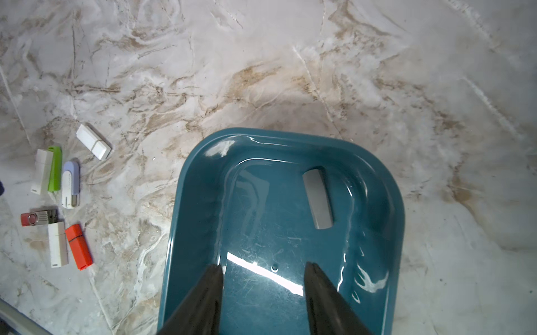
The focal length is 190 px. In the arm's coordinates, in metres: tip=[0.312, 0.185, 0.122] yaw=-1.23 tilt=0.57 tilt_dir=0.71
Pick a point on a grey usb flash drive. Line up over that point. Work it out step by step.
Grey usb flash drive: pixel (317, 198)
Spot straight below the gripper: (288, 226)
Gap right in the picture ~ 0.029 m
Gap up in the picture ~ 0.028 m
Picture right, in the arm's axes = (cos(yaw), sin(yaw)) = (cos(-1.23), sin(-1.23)) = (0.334, -0.942)
Picture up, in the arm's axes = (-sin(yaw), cos(yaw)) = (0.942, 0.334)
Move = gap right * picture right + gap up * picture up = 0.029 * (0.334, -0.942) + 0.028 * (0.942, 0.334) = (0.036, -0.018) m
New position = tip + move = (0.312, 0.185) + (0.036, -0.018) = (0.348, 0.167) m
Distance to move = sqrt(0.036**2 + (-0.018)**2) = 0.040 m
Lined up to begin with (within 0.02 m)? 0.040 >= 0.02, so no
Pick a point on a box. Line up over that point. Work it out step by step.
Box: pixel (261, 217)
Spot straight below the gripper: (288, 226)
Gap right in the picture ~ -0.028 m
Gap up in the picture ~ 0.007 m
Picture right, in the arm's axes = (cos(yaw), sin(yaw)) = (cos(-1.23), sin(-1.23)) = (0.334, -0.942)
Picture up, in the arm's axes = (-sin(yaw), cos(yaw)) = (0.942, 0.334)
Move = gap right * picture right + gap up * picture up = -0.028 * (0.334, -0.942) + 0.007 * (0.942, 0.334) = (-0.003, 0.029) m
New position = tip + move = (0.312, 0.185) + (-0.003, 0.029) = (0.309, 0.214) m
Distance to move = sqrt((-0.003)**2 + 0.029**2) = 0.029 m
Lined up to begin with (within 0.02 m)? 0.029 >= 0.02, so no
